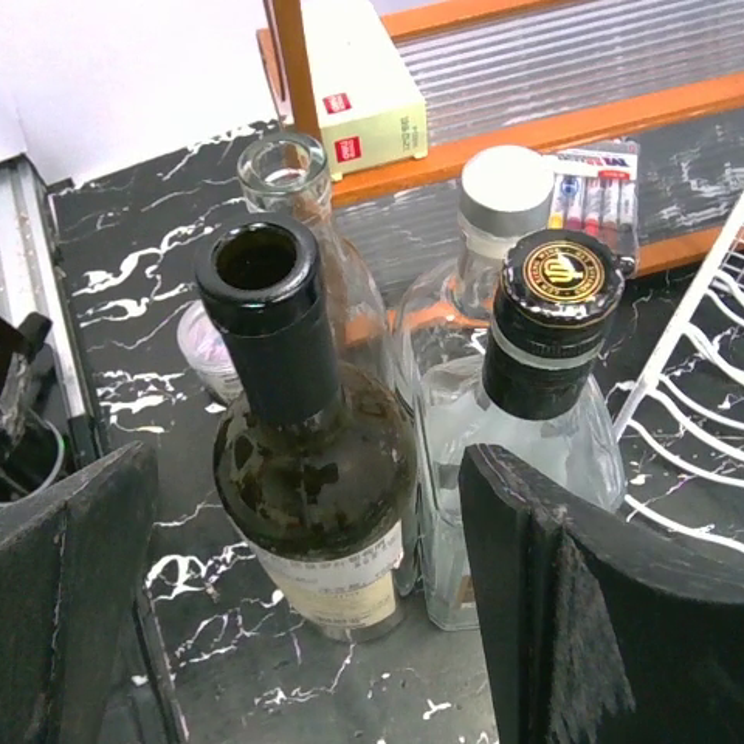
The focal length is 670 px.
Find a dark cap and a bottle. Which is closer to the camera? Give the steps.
Dark cap: pixel (560, 278), depth ≈ 15.7 cm
Bottle: pixel (313, 458), depth ≈ 21.0 cm
Depths: 15.7 < 21.0
Closer to the camera: dark cap
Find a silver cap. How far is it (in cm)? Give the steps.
Pixel: (506, 185)
Opposite edges: (460, 189), (551, 194)
Apparent span = √((551 - 460)² + (194 - 189)²) = 91 px
Physical span ≈ 3.1 cm
Distance = focal length · physical span / apparent span = 670 · 3.1 / 91 = 22.8 cm
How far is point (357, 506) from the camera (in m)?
0.223
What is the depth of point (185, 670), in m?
0.385
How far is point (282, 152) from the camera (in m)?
0.225
